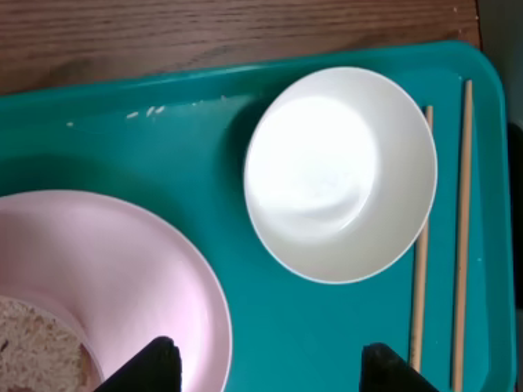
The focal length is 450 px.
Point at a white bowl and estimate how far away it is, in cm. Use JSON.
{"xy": [340, 171], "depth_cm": 29.7}
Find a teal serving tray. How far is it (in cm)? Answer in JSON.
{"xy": [10, 131], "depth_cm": 23.5}
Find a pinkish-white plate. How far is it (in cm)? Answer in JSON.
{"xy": [91, 262], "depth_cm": 25.1}
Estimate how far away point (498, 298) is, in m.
0.351
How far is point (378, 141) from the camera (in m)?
0.290
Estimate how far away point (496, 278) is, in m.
0.348
